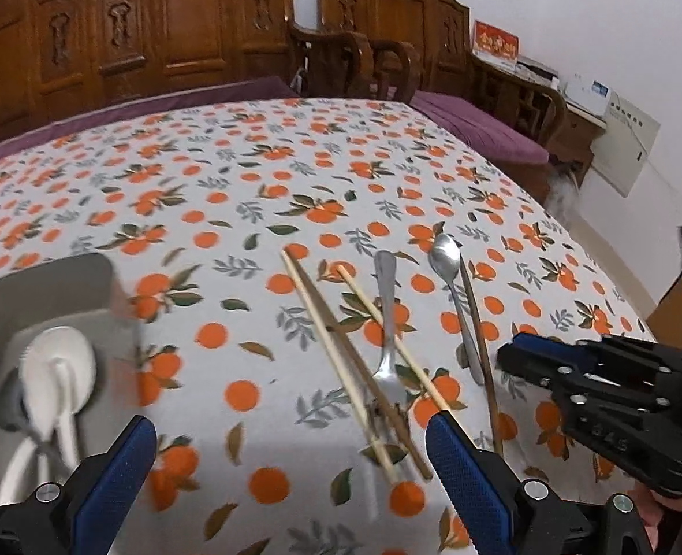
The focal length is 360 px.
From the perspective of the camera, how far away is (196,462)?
161 mm

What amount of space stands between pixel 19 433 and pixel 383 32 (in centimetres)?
154.6

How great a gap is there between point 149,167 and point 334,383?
344 mm

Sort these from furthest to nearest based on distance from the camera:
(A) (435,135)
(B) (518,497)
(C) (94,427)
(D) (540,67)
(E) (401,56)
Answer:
1. (D) (540,67)
2. (E) (401,56)
3. (A) (435,135)
4. (C) (94,427)
5. (B) (518,497)

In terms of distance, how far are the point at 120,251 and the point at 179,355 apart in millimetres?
130

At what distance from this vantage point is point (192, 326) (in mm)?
224

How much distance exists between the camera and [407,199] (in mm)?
389

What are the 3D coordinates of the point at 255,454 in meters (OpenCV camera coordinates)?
(-0.045, 0.096, 0.172)

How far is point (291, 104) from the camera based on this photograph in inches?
23.41

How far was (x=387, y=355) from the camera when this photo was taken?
231 millimetres

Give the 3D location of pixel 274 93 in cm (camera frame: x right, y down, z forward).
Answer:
(-18.5, -56.9, 97.7)

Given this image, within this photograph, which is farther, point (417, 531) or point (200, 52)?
point (200, 52)

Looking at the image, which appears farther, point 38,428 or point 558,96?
point 558,96

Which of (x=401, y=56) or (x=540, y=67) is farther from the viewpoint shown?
(x=540, y=67)

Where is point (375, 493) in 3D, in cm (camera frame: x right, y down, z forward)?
(2.2, 11.5, 16.7)

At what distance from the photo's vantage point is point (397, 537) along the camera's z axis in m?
0.15

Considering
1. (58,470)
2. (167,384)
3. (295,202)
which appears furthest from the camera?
(295,202)

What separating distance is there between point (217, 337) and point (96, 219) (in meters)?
0.21

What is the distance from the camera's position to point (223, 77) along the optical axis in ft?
3.40

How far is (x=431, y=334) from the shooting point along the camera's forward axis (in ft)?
0.84

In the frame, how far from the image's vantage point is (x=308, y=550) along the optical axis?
13.9cm

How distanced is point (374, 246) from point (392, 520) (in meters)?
0.22

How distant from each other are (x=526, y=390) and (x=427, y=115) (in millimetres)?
883
